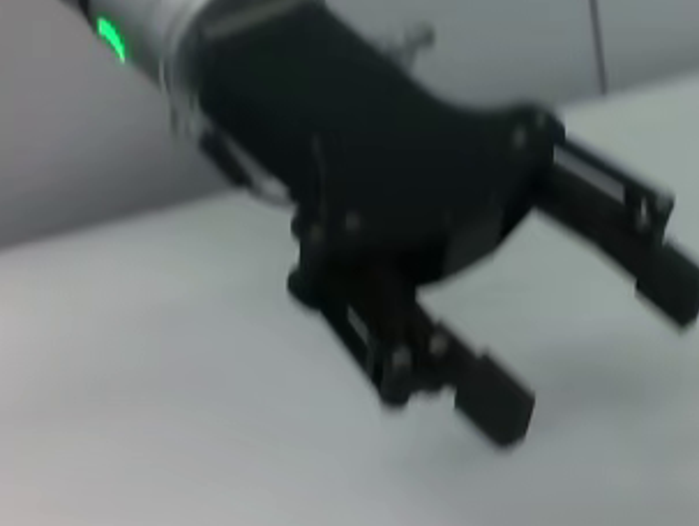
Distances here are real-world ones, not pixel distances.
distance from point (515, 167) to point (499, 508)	131 mm.
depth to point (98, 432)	560 mm.
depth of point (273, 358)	582 mm.
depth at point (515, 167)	390 mm.
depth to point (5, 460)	558 mm.
